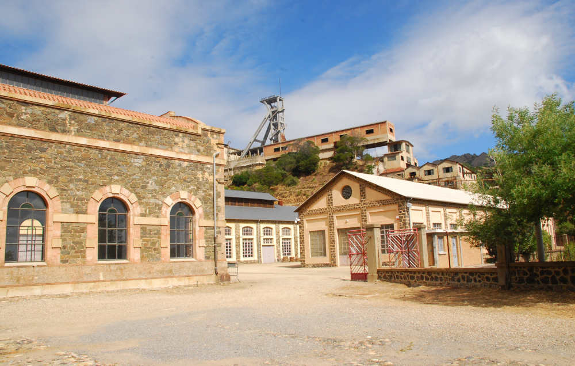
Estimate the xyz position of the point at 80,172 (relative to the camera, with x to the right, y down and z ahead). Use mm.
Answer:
(-6282, -306, 13789)

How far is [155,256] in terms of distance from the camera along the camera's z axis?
15078 mm

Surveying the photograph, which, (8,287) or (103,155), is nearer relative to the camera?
(8,287)

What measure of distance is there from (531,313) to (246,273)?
18.2 metres

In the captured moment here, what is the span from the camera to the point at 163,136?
1581 cm

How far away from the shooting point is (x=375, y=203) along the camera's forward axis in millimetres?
25594

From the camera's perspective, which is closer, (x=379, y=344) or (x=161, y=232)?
(x=379, y=344)

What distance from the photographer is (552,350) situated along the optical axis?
5.77 m

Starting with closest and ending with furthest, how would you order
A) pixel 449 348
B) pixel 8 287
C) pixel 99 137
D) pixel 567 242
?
pixel 449 348, pixel 8 287, pixel 99 137, pixel 567 242

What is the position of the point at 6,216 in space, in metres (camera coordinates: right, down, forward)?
(-7.62, 0.90, 12.31)

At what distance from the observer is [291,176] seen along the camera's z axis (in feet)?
230

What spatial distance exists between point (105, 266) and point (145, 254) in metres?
1.34

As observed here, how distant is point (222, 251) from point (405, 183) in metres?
17.3

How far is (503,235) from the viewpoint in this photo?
11070mm

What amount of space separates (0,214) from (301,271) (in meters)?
15.9

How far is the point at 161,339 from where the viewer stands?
22.7 feet

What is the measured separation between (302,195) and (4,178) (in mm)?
54485

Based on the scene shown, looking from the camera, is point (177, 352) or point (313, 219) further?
point (313, 219)

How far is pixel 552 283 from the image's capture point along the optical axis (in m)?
10.8

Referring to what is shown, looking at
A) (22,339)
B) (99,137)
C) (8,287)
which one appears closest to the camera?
(22,339)

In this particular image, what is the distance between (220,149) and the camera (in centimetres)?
1755

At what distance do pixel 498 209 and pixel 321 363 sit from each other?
26.3ft

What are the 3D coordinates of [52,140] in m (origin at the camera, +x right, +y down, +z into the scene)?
(-6.86, -1.25, 13.25)
